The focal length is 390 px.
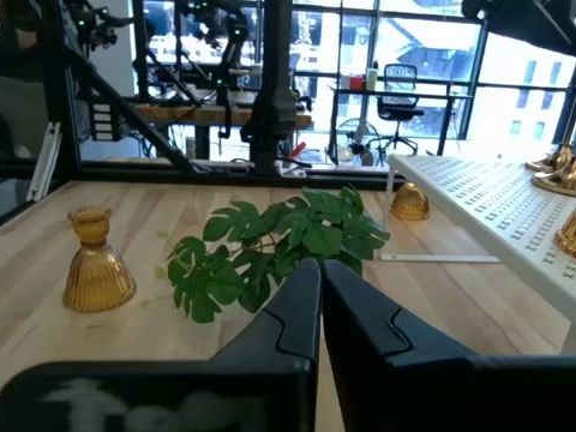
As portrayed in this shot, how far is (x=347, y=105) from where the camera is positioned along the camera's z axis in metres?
3.332

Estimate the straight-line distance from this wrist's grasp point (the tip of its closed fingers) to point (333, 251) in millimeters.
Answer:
166

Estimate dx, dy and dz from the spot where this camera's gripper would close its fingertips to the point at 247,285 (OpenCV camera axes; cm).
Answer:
(-4.3, 3.5, 19.4)

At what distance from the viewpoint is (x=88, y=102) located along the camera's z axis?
0.728m

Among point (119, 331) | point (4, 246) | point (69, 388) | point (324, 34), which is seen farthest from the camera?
point (324, 34)

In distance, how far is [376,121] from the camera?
11.119 ft

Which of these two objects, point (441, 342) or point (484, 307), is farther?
point (484, 307)

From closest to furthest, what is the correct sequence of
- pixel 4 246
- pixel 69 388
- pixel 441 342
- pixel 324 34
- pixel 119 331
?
pixel 69 388 < pixel 441 342 < pixel 119 331 < pixel 4 246 < pixel 324 34

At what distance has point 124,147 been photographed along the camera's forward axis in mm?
801

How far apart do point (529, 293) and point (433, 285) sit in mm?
112

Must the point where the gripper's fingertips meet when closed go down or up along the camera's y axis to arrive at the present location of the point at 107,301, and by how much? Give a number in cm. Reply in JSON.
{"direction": "down", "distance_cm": 6.4}

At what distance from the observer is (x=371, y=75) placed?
10.786 ft

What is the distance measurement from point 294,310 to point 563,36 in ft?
1.527

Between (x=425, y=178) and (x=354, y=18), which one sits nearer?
(x=425, y=178)

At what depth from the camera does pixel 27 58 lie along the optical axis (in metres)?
0.683

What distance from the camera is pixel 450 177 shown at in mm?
386

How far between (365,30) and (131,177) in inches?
118.48

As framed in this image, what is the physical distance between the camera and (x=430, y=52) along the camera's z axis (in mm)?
3291

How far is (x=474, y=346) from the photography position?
36.0cm

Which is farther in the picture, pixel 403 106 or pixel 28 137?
pixel 403 106

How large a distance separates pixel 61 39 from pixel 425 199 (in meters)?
0.663

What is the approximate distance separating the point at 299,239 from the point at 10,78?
70.2 cm

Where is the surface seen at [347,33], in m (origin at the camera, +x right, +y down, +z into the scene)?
(0.488, -1.503, 3.202)

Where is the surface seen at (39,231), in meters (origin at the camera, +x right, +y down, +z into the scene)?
(-0.336, 0.020, 0.527)

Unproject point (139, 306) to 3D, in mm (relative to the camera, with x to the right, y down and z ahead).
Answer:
(-146, 89, 386)

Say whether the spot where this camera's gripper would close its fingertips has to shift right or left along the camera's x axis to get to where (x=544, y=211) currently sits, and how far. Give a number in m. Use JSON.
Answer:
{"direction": "right", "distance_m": 0.189}

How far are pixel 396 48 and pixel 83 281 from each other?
342.9 cm
